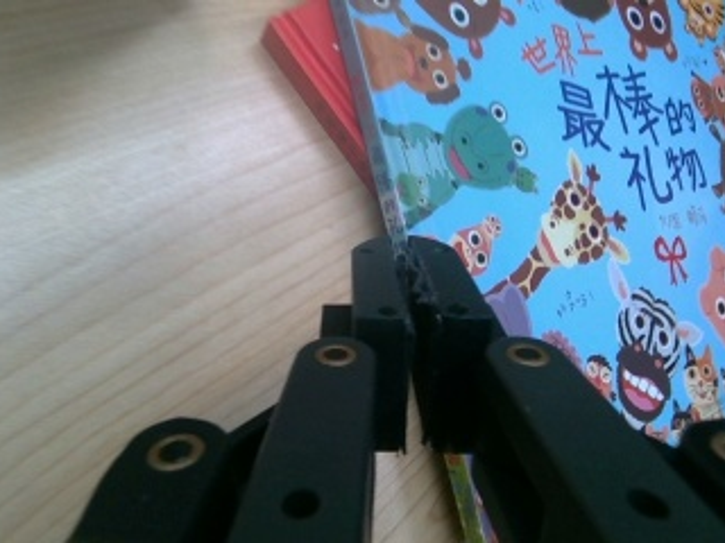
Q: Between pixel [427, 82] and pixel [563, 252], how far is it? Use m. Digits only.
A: 0.079
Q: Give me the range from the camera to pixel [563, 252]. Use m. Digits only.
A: 0.182
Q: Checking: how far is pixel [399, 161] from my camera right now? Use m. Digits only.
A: 0.153
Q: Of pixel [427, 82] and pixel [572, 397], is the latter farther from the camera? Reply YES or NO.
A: NO
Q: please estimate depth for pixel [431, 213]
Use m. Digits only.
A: 0.156
